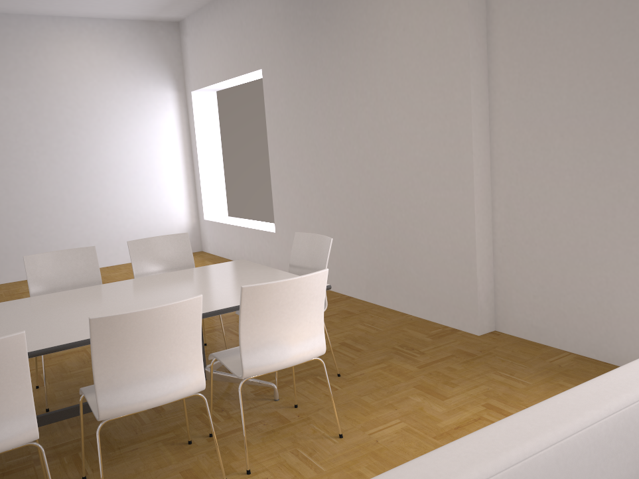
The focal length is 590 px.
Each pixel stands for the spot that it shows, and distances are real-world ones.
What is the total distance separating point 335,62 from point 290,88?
35.6 inches

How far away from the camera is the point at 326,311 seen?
548cm

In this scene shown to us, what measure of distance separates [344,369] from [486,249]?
4.70 feet

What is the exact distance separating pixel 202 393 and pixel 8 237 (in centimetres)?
538

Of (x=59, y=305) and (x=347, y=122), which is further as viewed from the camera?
(x=347, y=122)

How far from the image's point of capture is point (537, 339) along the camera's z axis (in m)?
4.28

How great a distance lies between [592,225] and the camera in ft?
12.4

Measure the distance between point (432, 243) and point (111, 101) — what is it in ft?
18.6

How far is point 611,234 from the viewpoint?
12.1 ft

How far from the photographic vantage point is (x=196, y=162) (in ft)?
29.6

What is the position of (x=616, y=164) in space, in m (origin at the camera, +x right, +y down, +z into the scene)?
(1.81, -0.46, 3.58)

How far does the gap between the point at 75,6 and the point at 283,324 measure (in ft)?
21.2

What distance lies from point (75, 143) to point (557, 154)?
6622mm

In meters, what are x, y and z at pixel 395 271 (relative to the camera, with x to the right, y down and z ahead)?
(0.68, 0.29, 5.27)

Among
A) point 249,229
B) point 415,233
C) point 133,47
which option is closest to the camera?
point 415,233

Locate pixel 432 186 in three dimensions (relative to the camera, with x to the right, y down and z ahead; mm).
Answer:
(910, -423, 4706)

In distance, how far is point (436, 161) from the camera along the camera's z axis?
4.64 m

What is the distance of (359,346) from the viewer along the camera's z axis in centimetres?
448

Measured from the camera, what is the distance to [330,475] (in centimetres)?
277

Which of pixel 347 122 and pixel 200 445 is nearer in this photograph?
pixel 200 445

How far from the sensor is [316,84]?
5.91m

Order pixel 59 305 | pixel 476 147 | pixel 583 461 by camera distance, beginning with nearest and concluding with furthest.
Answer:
pixel 583 461
pixel 59 305
pixel 476 147

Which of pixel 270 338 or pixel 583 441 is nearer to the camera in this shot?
pixel 583 441
